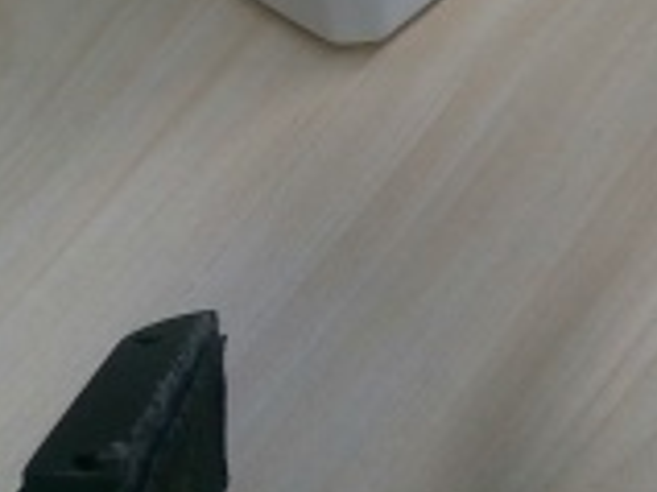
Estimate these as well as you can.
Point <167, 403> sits 8.4 centimeters from the camera.
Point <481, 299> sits 17.2 centimeters from the camera.
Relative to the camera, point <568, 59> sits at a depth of 19.2 centimeters.
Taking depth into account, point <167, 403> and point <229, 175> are 10.9 centimeters apart.
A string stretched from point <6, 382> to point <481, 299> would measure 9.4 centimeters.
